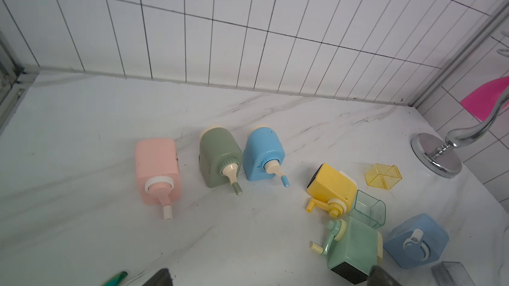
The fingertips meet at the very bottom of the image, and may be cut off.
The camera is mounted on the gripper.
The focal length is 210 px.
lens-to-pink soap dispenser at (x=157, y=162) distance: 10.7 inches
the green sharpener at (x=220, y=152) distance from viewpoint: 12.1 inches
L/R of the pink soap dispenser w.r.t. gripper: Left
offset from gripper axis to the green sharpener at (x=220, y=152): 2.4 inches to the left, 1.6 inches down
